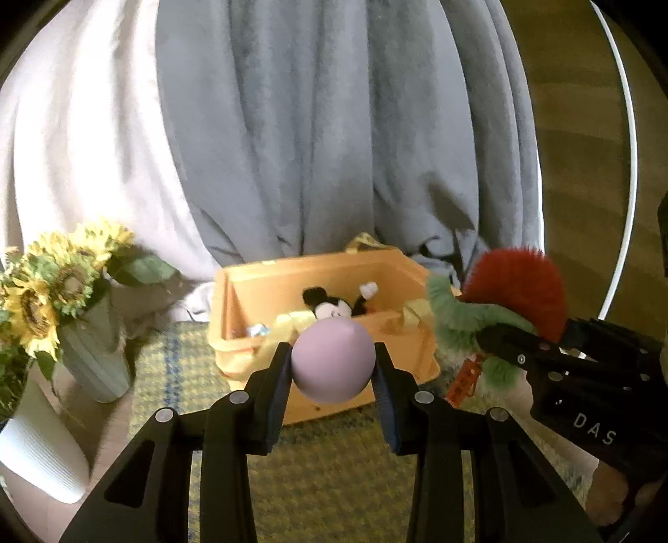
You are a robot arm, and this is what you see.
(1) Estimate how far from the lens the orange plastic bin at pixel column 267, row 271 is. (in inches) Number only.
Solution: 14.6
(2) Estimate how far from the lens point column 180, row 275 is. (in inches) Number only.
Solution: 16.0
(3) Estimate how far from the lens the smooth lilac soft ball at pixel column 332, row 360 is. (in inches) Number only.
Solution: 3.9
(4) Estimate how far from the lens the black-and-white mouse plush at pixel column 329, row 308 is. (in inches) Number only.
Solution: 14.3
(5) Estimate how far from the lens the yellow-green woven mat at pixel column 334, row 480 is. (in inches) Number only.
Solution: 8.3
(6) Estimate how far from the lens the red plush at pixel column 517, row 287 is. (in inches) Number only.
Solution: 4.6
